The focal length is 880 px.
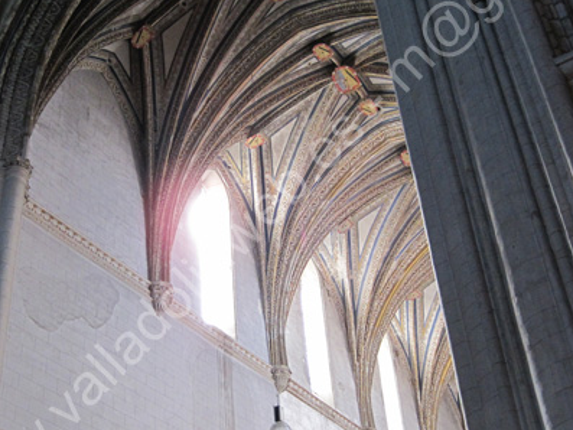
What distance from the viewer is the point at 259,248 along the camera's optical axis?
1842 cm

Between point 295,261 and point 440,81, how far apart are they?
37.9 ft

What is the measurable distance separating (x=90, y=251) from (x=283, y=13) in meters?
5.59

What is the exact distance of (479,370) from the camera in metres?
6.12

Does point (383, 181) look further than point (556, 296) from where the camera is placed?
Yes

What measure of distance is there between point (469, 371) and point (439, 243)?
112cm

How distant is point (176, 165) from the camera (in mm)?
15618

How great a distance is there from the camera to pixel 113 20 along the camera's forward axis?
13.6 meters

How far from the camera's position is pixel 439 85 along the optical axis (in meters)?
7.56

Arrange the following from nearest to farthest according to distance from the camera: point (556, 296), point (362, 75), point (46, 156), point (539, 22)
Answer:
point (556, 296)
point (539, 22)
point (46, 156)
point (362, 75)

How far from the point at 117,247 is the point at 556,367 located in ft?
31.4

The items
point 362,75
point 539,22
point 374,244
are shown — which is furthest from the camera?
point 374,244

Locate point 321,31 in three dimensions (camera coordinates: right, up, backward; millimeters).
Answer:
(636, 3389, -16204)

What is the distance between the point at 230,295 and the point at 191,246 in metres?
1.30

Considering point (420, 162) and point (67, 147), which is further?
point (67, 147)

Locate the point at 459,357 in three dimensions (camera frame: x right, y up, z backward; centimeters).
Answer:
(125, -102, -631)

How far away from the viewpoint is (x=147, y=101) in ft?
51.4

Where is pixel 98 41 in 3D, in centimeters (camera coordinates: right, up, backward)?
(-299, 277, -1394)

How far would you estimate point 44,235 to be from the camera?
12.4m

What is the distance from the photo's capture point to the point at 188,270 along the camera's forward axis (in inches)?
625

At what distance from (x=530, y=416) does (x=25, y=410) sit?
277 inches

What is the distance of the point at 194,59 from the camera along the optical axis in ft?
50.5

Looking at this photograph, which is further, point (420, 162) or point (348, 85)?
point (348, 85)
